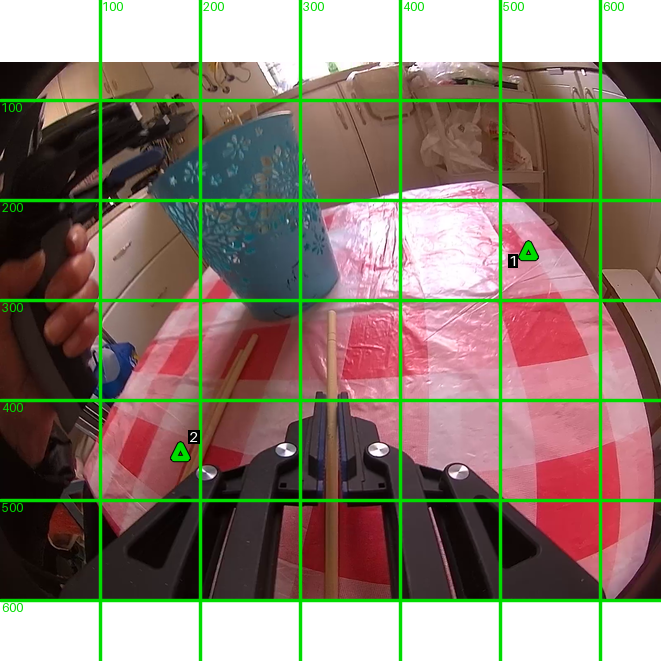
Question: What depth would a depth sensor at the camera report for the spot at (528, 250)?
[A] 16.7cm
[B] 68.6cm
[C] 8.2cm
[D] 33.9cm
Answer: [A]

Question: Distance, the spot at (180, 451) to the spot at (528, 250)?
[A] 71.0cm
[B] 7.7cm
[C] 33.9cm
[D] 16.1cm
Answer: [C]

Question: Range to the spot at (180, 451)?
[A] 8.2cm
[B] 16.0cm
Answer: [B]

